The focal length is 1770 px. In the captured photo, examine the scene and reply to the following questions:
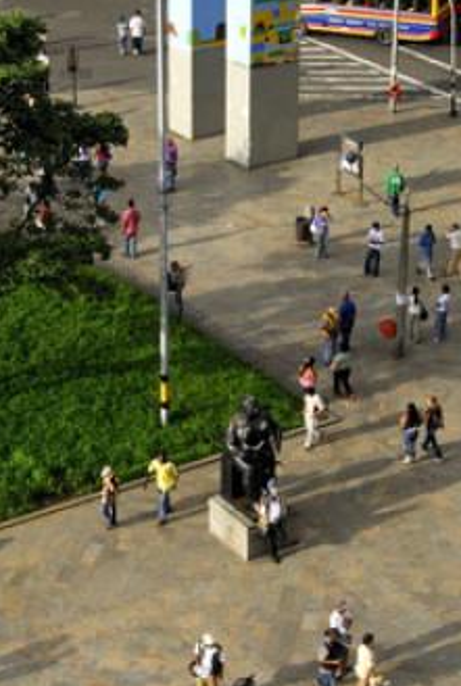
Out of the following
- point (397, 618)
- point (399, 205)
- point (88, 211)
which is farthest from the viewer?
point (399, 205)

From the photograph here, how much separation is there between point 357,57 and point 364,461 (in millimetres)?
29812

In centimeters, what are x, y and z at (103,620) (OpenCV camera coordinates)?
(-218, 475, 3056)

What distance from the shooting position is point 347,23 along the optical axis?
64.6 m

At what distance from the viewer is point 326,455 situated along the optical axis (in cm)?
3578

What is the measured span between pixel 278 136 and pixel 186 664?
24.7 meters

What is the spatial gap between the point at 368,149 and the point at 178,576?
23.7 m

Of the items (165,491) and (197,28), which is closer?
(165,491)

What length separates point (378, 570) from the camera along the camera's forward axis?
31846 mm

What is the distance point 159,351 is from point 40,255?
15.3 feet

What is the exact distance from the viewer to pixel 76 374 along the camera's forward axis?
38464 mm

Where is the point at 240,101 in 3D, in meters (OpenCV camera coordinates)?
(0.30, -6.95, 50.48)

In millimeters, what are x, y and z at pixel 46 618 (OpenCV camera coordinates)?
(-3162, 4734, 30677)

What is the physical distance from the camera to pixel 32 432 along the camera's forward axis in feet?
119

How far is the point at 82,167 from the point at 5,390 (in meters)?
5.27

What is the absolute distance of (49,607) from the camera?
30984 mm

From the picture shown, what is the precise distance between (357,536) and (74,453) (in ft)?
20.4

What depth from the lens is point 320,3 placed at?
6494 centimetres

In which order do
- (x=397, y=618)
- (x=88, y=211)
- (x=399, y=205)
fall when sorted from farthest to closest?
(x=399, y=205) > (x=88, y=211) > (x=397, y=618)

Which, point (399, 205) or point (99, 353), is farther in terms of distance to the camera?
point (399, 205)

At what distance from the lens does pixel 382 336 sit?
132 feet

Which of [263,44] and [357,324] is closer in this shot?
[357,324]

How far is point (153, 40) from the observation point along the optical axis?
63794mm
